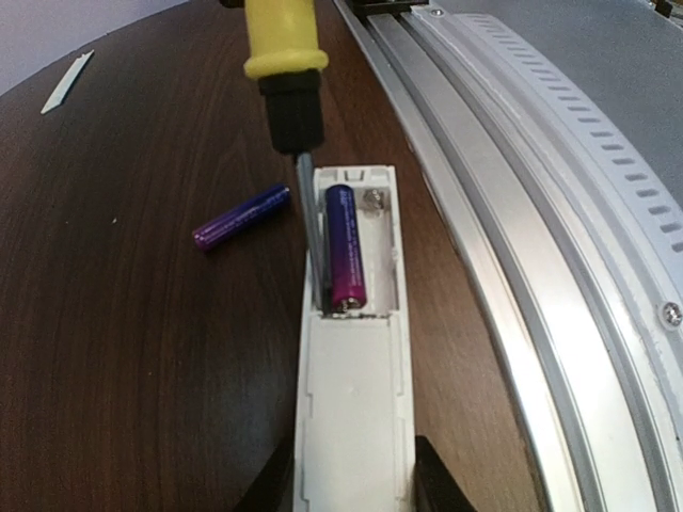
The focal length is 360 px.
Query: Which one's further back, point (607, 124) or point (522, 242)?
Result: Point (607, 124)
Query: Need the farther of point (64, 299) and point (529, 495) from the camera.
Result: Point (64, 299)
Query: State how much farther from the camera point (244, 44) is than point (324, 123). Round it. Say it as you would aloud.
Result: Seven centimetres
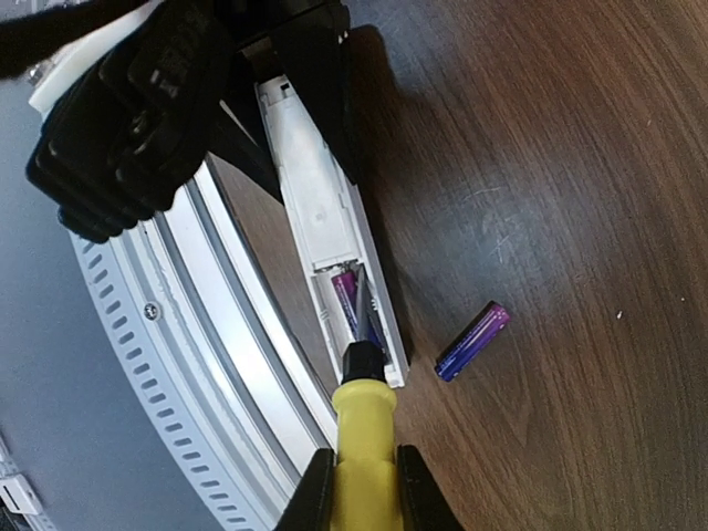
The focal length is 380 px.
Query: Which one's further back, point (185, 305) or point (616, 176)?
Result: Point (185, 305)
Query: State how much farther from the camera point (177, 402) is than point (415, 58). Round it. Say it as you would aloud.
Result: Four centimetres
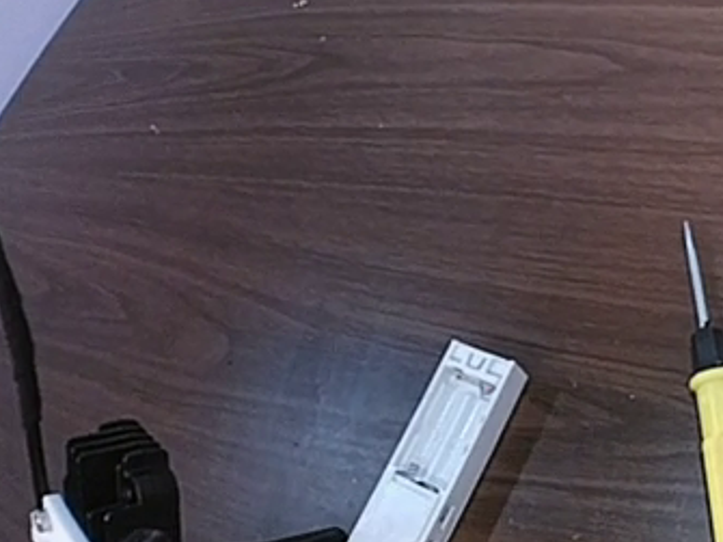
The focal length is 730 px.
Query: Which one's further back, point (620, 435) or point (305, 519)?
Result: Point (305, 519)
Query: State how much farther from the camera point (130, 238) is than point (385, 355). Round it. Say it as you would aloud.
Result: Thirteen centimetres
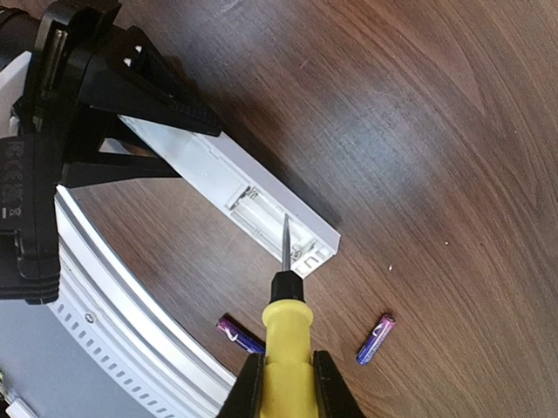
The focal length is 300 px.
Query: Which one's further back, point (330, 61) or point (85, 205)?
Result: Point (85, 205)
